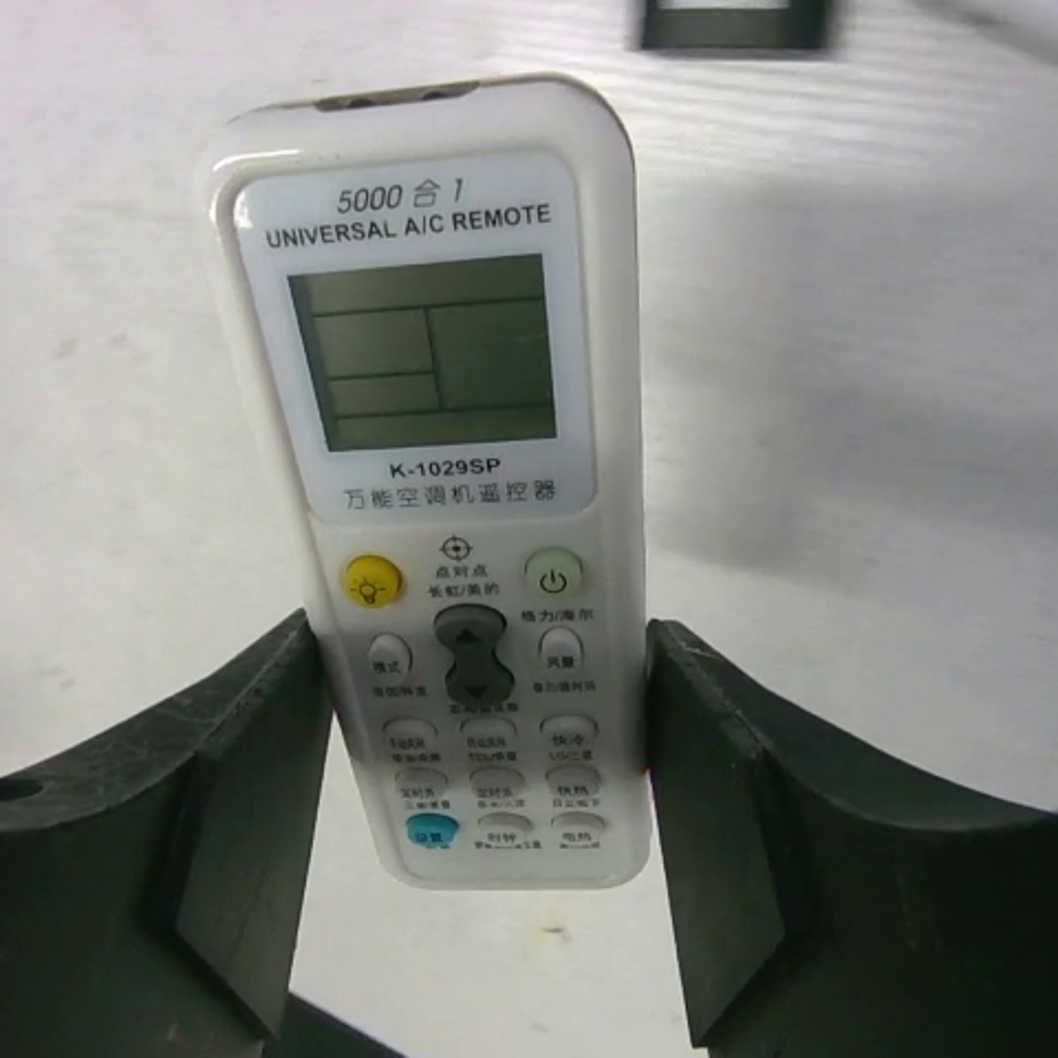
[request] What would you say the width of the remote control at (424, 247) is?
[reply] My estimate is 46 millimetres.
